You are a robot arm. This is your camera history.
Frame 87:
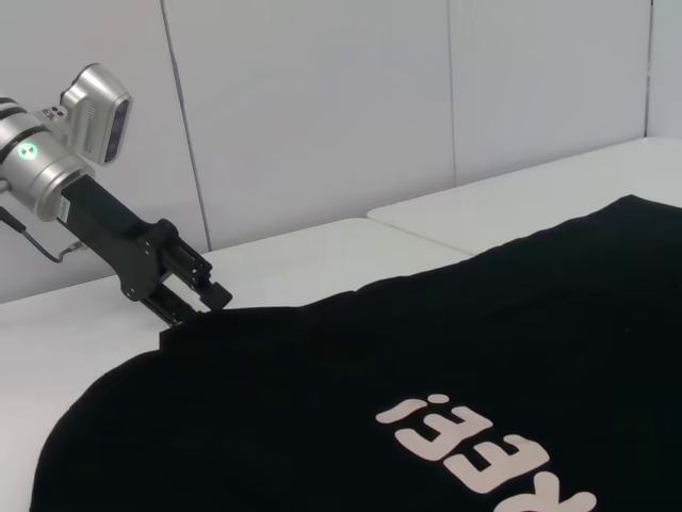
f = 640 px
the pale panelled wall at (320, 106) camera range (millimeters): 849
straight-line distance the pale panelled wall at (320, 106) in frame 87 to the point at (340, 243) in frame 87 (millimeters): 196
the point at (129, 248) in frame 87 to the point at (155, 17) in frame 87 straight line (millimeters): 317
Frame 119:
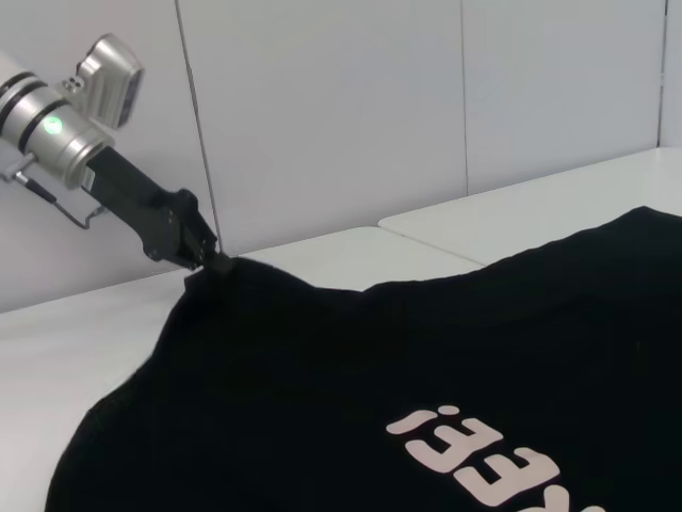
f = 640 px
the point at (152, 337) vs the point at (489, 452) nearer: point at (489, 452)
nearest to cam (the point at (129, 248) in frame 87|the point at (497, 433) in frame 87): point at (497, 433) in frame 87
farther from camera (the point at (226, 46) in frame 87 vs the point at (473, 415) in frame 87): point at (226, 46) in frame 87
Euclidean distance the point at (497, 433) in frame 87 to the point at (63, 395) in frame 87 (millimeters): 324
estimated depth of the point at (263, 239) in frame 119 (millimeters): 857
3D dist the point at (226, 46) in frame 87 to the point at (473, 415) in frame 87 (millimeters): 556
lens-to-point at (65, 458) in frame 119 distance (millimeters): 404
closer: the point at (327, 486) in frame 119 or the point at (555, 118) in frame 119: point at (327, 486) in frame 119
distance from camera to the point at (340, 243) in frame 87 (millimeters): 781
